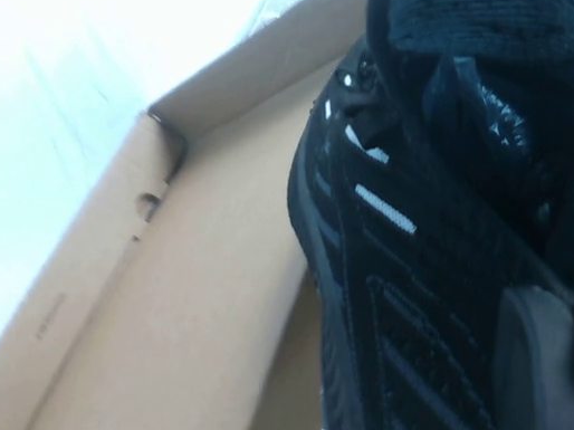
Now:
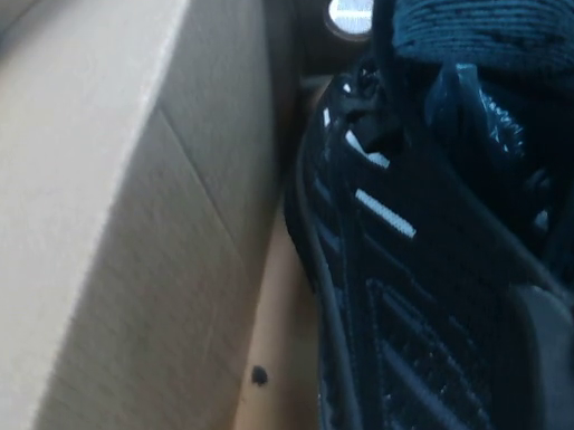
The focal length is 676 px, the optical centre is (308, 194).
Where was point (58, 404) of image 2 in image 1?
[266, 412]
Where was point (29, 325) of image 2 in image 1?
[244, 361]
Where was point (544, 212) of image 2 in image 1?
moved
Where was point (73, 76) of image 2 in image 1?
[260, 192]
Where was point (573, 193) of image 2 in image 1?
moved
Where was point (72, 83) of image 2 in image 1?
[259, 197]
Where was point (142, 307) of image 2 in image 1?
[308, 358]
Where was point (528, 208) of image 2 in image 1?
moved
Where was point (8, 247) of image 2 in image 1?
[220, 308]
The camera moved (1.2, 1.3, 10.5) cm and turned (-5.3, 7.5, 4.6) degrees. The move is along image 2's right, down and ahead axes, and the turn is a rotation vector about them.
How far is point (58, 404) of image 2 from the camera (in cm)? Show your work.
Same point in image 1: (266, 412)
Lens distortion: small
With the camera's turn undone = (266, 412) rotated by (5.3, -7.5, -4.6) degrees = (193, 354)
Parallax in x = 193 − 58 = 135 px
Pixels from centre = 193 − 308 = -115 px
Depth = (focal length × move right − pixels from centre × move ahead) / parallax = (676 × 1.2 − (-115) × 10.5) / 135 = (811.2 − (-1207.5)) / 135 = 2018.7 / 135 = 15.0 cm
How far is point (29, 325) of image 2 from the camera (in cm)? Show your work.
Same point in image 1: (244, 361)
Lens distortion: small
With the camera's turn undone = (244, 361) rotated by (5.3, -7.5, -4.6) degrees = (166, 307)
Parallax in x = 166 − 29 = 137 px
Pixels from centre = 166 − 308 = -142 px
Depth = (focal length × move right − pixels from centre × move ahead) / parallax = (676 × 1.2 − (-142) × 10.5) / 137 = (811.2 − (-1491)) / 137 = 2302.2 / 137 = 16.8 cm
